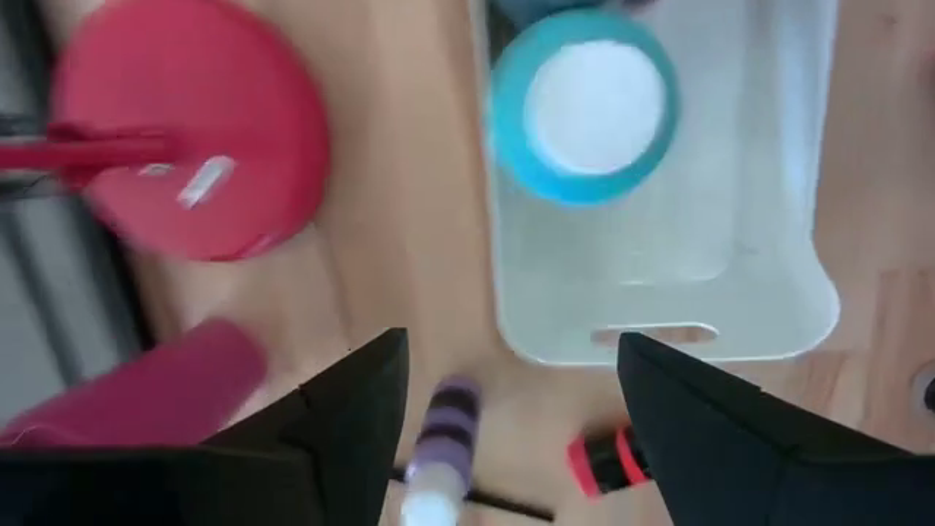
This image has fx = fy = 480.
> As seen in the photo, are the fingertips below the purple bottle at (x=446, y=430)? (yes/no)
no
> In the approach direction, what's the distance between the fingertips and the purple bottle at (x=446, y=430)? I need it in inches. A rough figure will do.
4
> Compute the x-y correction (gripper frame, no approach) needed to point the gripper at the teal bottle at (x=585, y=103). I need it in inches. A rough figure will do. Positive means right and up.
(1, 2)
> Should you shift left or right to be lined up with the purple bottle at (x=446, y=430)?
left
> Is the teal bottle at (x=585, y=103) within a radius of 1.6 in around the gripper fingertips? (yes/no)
no
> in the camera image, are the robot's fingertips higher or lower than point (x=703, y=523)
higher
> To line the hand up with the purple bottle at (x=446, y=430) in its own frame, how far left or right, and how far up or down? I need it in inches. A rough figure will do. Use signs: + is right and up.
(-1, -5)
